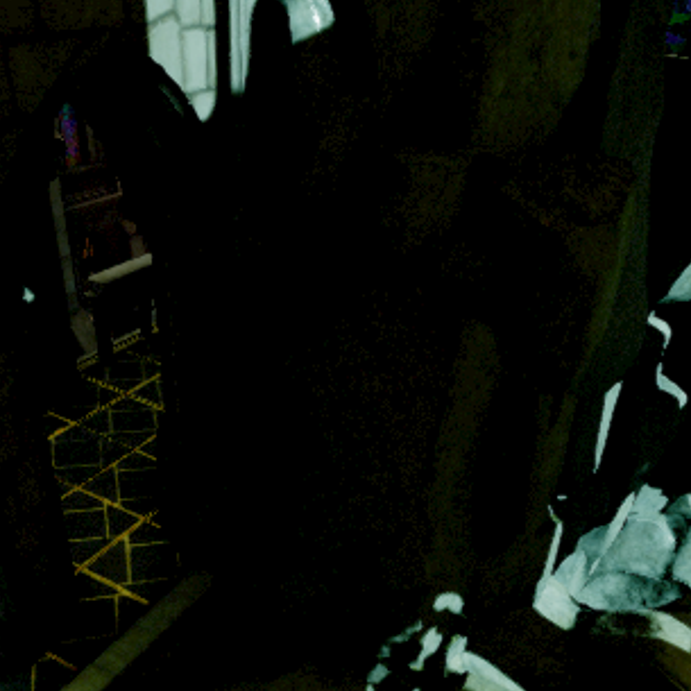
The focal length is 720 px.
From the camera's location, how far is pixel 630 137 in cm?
931

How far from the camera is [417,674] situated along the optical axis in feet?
21.1

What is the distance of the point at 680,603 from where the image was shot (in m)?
7.79

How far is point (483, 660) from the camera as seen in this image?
7155 mm

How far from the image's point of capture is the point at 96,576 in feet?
23.6

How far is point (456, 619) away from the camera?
23.2 feet

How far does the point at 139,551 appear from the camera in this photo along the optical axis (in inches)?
298

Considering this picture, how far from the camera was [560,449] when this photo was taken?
7.35 meters

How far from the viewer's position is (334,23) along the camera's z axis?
622cm

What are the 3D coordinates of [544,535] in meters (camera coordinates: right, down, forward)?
(2.20, 2.12, 7.65)
